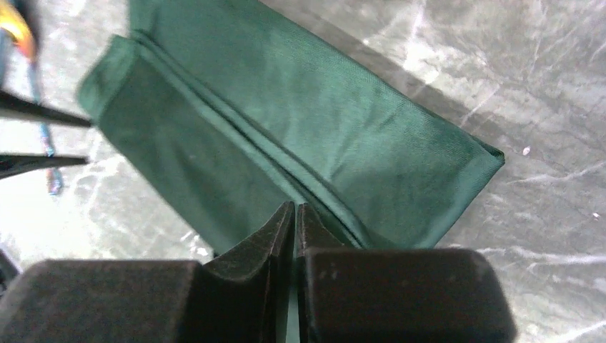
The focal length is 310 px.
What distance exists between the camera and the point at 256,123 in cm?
18.7

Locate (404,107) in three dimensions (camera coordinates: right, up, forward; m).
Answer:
(0.044, 0.029, 0.143)

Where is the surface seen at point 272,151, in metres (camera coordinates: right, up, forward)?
(-0.021, 0.011, 0.182)

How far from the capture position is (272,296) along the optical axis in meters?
0.07

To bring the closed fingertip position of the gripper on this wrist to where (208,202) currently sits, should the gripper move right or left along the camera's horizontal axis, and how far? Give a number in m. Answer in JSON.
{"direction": "left", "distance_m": 0.062}

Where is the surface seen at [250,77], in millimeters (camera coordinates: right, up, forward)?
(-34, 54, 182)

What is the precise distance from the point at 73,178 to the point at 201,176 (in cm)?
19.7

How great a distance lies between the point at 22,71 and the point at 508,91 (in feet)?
1.43

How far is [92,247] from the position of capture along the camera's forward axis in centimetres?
32.1

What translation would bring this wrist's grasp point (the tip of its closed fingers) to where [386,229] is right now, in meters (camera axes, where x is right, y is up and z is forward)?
(0.045, -0.011, 0.007)

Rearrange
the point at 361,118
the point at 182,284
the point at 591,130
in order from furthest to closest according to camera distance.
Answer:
1. the point at 361,118
2. the point at 591,130
3. the point at 182,284

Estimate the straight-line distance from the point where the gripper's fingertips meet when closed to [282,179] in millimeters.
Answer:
35

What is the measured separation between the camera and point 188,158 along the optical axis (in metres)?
0.21

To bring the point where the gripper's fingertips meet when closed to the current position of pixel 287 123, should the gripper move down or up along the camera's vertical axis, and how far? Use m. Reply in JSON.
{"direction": "up", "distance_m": 0.045}

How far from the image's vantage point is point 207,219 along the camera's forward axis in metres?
0.21

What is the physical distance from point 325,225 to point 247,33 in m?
0.12

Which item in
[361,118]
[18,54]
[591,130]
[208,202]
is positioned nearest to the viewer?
[591,130]

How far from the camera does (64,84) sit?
0.29 metres

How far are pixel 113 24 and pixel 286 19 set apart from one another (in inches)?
6.39

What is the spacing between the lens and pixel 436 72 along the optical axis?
0.452 feet

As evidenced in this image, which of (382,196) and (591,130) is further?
(382,196)

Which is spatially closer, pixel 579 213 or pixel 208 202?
pixel 579 213

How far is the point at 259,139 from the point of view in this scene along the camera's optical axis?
0.607 feet

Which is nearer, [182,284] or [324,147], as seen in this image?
[182,284]

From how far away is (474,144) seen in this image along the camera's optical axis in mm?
131

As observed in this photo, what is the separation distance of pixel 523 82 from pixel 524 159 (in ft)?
0.10

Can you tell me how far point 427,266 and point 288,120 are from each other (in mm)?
150
